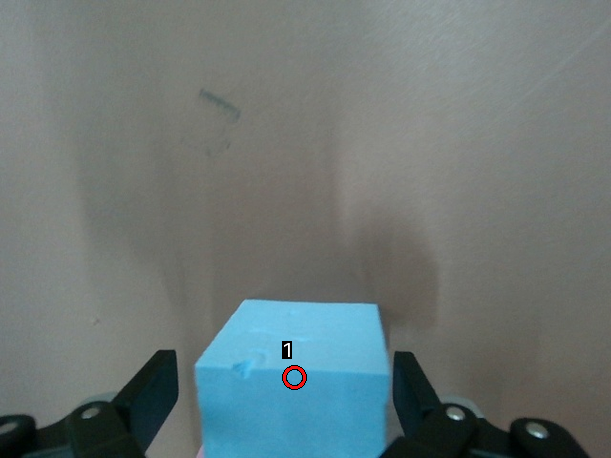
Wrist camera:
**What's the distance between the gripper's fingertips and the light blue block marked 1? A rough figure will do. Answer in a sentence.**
Distance from the claw tips to the light blue block marked 1 is estimated at 60 millimeters.

